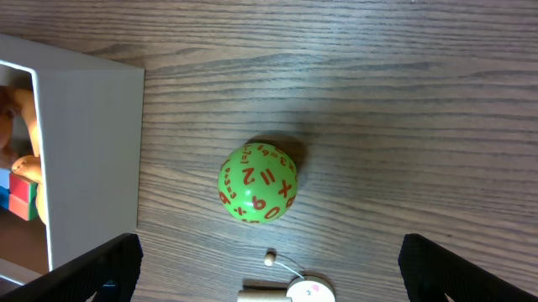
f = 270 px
Operator: What is the Euclidean distance from the gripper fingertips to the green numbered ball (mm)? Just the number.
Robot: 104
